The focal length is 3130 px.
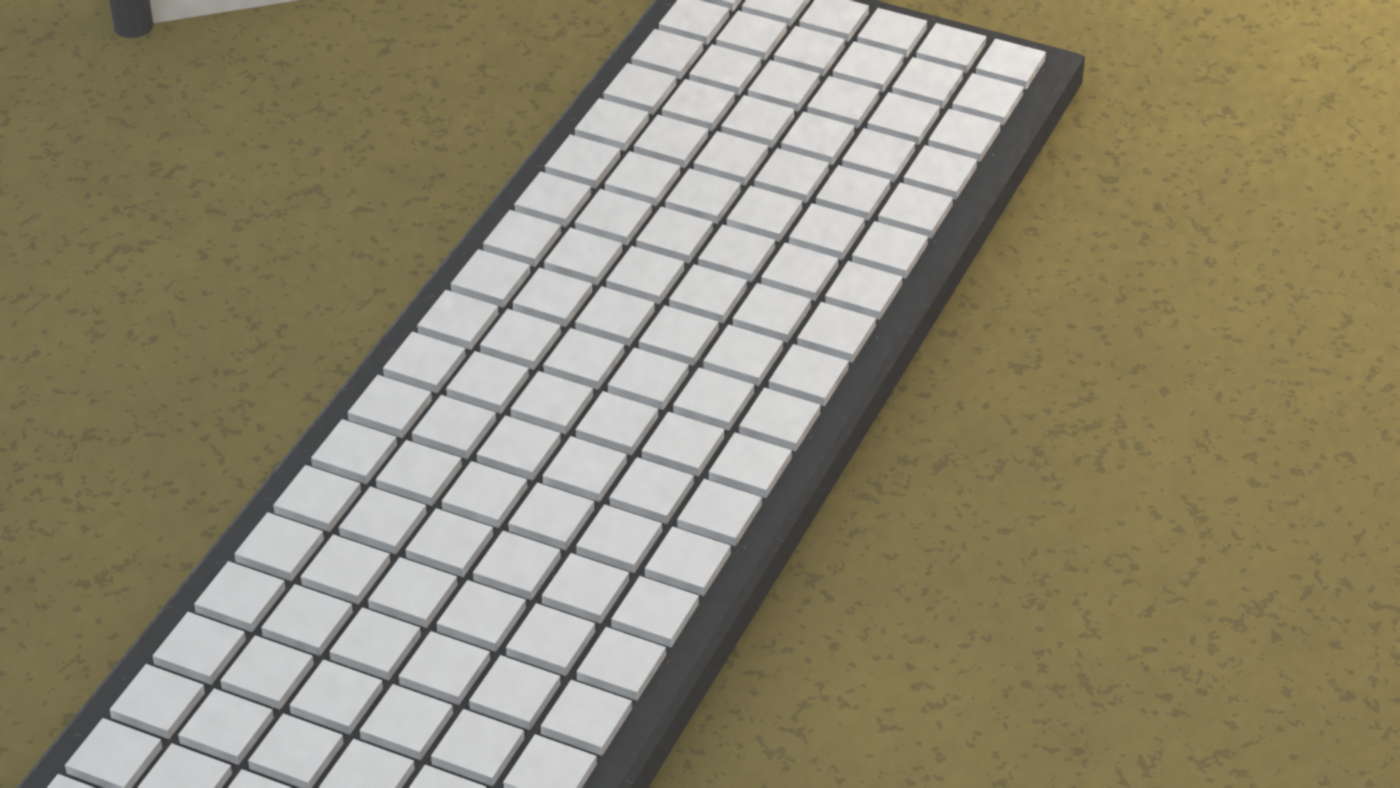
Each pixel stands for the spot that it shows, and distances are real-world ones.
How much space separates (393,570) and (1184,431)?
21.7cm

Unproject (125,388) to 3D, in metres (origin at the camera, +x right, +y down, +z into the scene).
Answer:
(-0.156, -0.001, 0.849)

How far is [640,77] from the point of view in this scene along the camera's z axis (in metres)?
0.924

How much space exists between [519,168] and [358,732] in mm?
218

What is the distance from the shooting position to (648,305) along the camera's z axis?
0.848m

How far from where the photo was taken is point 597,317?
0.844 metres

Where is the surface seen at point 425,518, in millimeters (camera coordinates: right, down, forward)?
(-69, 32, 792)

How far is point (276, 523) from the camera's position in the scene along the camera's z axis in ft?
2.579

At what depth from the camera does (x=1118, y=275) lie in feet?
2.897

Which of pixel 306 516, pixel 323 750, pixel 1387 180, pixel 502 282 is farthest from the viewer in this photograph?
pixel 1387 180

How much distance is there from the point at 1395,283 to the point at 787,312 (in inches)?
6.92

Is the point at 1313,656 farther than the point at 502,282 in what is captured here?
No

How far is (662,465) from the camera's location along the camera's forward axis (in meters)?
0.806

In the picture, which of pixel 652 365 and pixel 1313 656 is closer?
pixel 1313 656

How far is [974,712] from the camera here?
2.499 feet

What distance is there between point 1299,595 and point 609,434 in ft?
0.592

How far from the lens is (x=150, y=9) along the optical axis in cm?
96.7

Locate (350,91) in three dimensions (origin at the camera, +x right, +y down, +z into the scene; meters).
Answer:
(-0.106, -0.092, 0.947)

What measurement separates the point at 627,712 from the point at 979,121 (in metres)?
0.247

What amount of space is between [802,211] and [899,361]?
0.064 metres

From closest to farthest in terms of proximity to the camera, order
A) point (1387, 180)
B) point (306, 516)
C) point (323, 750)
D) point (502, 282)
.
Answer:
point (323, 750) < point (306, 516) < point (502, 282) < point (1387, 180)

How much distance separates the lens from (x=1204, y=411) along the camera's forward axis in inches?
33.12
